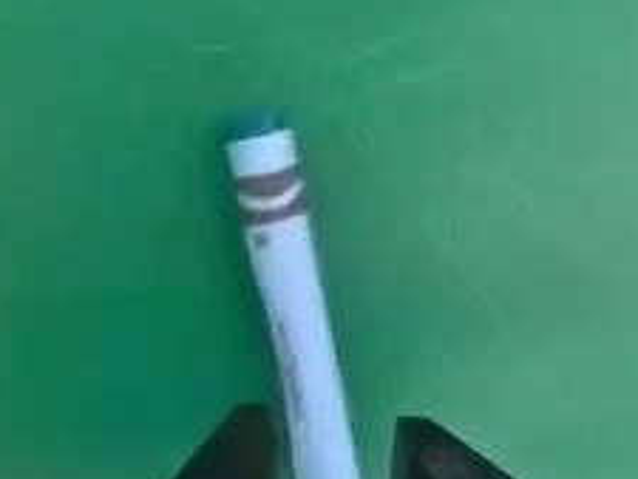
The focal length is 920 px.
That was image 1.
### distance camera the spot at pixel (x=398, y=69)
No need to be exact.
About 13 cm.

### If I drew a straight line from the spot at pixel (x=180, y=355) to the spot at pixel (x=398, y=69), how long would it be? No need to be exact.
About 5 cm, straight-line.

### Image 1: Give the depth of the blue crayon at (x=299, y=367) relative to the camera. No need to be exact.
Somewhere near 13 cm.

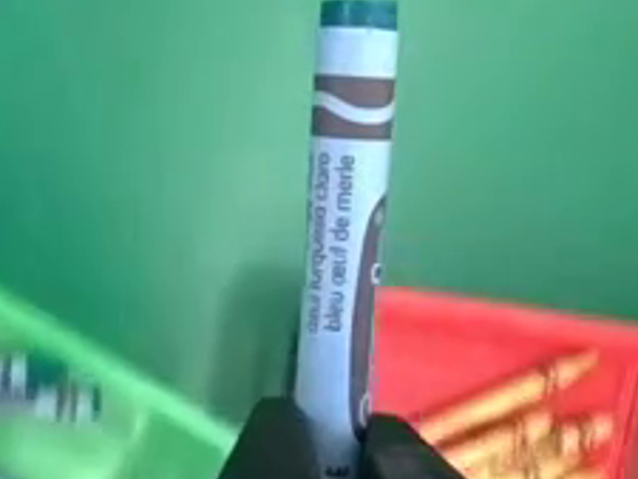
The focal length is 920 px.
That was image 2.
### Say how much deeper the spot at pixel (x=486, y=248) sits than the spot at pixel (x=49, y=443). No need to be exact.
Estimated 5 cm.

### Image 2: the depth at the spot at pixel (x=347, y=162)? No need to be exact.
Depth: 10 cm.

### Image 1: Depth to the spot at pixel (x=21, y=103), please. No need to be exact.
12 cm, roughly.

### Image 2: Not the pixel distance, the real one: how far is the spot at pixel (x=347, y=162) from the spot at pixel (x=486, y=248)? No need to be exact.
It comes to 23 cm.

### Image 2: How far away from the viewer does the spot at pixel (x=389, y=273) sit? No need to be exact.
Maybe 31 cm.

